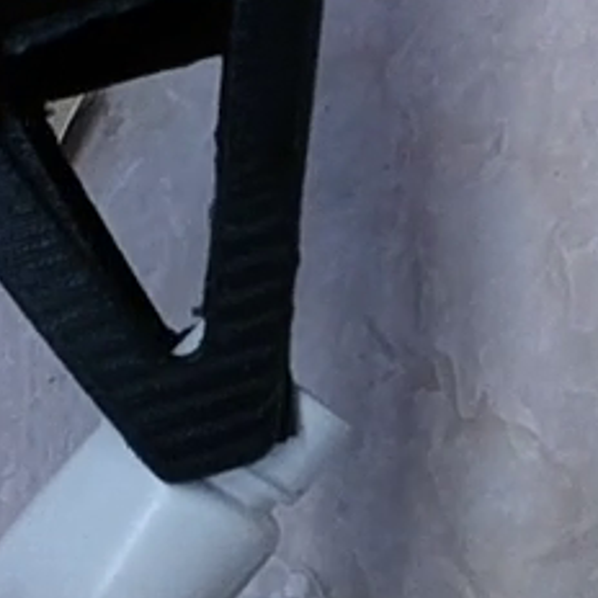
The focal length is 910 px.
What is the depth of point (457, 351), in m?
0.28
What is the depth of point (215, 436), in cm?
10.5
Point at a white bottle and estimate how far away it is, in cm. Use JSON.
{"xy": [122, 563], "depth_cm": 10.5}
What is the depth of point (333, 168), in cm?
36.1
